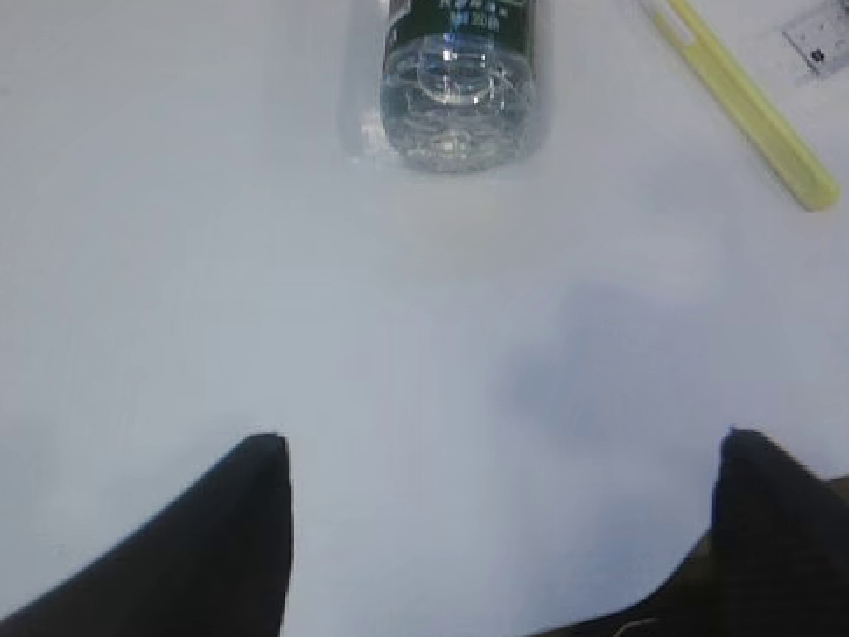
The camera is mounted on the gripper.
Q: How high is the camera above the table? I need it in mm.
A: It's 328 mm up.
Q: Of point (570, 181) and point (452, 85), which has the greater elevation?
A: It's point (452, 85).
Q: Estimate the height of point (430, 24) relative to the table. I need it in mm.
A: It's 57 mm up.
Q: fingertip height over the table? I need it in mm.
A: The drop is 204 mm.
